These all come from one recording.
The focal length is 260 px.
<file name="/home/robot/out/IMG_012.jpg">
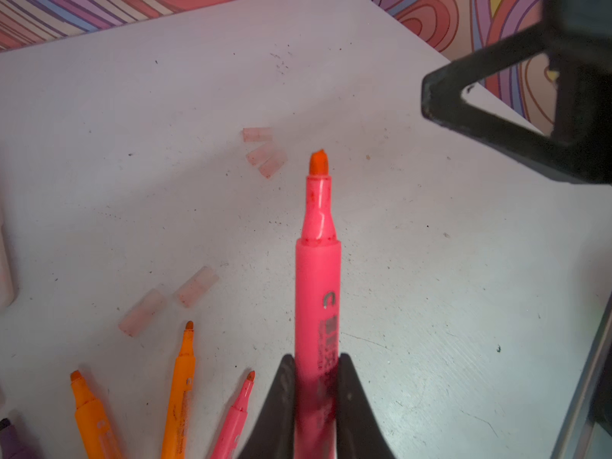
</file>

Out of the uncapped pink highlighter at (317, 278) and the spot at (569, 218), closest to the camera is the uncapped pink highlighter at (317, 278).
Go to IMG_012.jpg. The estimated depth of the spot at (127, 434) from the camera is 7.7 in.
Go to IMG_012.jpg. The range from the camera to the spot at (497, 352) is 10.2 in.
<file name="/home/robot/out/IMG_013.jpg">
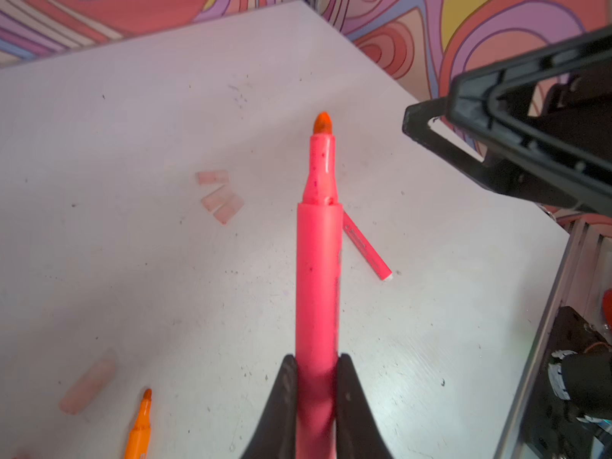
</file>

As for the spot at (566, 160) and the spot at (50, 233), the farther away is the spot at (50, 233).
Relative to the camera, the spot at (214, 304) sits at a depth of 10.6 in.
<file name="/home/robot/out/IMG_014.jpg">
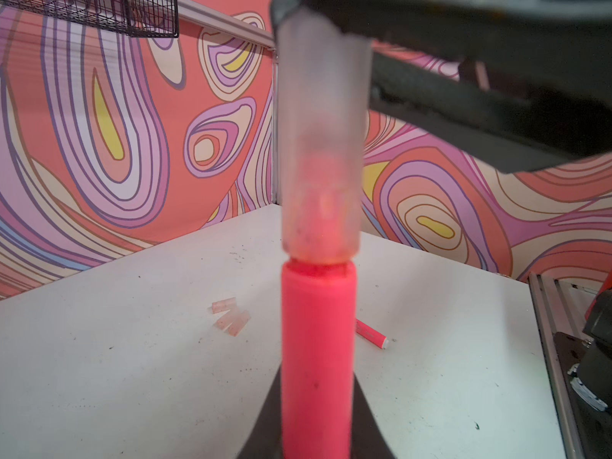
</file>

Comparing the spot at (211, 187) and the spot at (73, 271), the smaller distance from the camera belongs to the spot at (73, 271).
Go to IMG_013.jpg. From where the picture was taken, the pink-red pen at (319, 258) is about 3.0 in away.
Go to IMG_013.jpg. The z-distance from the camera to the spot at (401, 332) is 11.8 in.
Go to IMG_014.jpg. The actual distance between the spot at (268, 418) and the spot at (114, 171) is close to 24.0 in.
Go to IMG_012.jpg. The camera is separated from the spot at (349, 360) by 3.4 in.
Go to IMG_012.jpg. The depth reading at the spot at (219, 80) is 14.5 in.
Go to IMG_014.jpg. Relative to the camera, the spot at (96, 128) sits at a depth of 19.2 in.
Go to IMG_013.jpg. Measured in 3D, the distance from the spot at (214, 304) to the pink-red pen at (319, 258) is 8.9 in.
